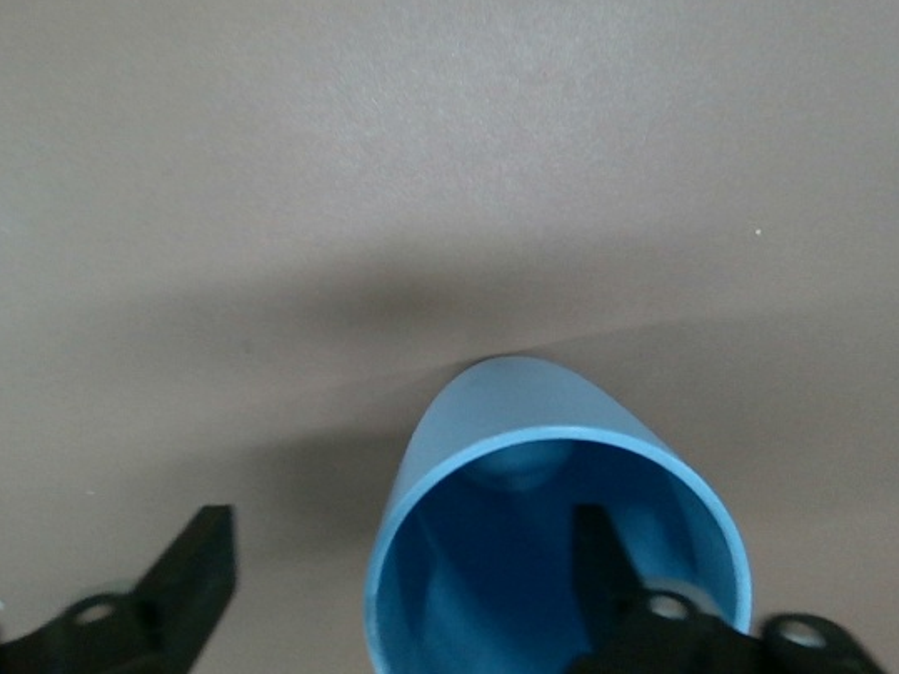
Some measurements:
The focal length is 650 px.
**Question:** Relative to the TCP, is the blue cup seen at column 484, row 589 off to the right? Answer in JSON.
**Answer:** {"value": true}

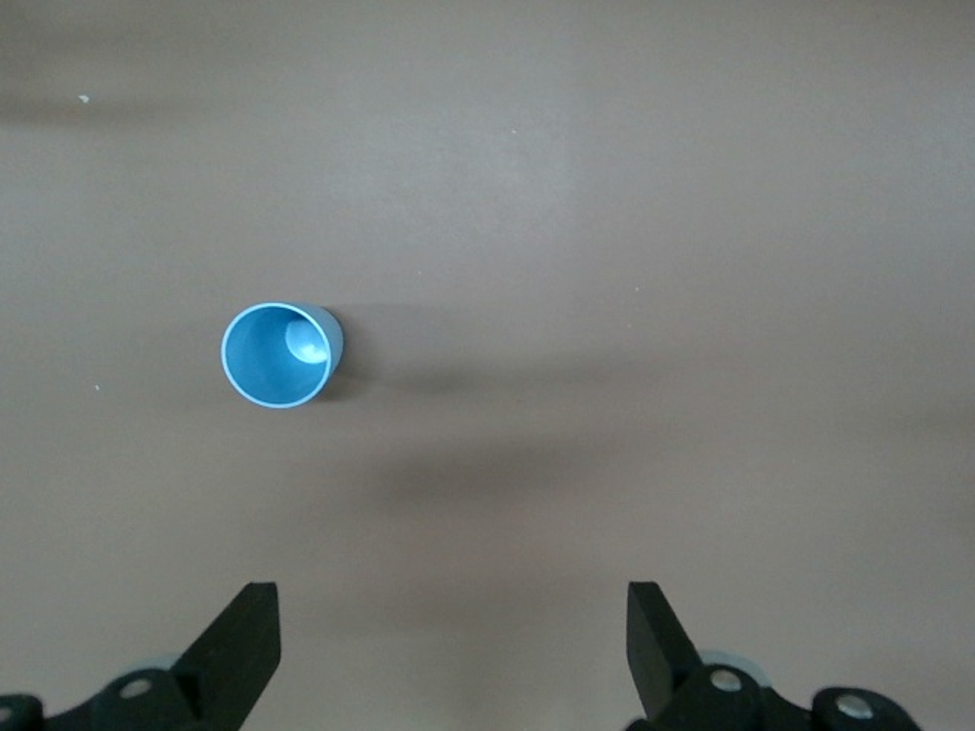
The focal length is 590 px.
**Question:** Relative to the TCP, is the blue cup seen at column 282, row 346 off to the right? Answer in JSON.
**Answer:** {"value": false}

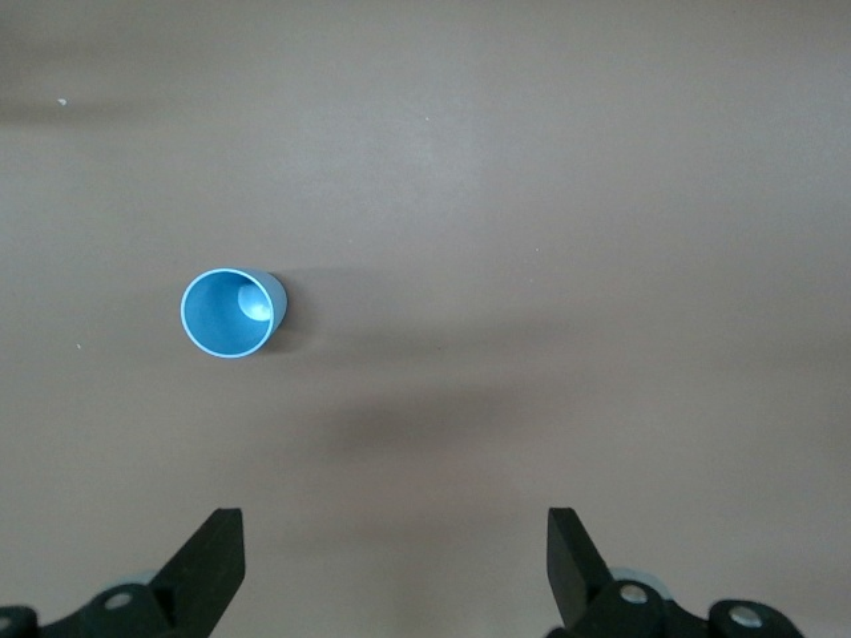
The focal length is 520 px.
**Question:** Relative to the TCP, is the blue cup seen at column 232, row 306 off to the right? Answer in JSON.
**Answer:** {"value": false}

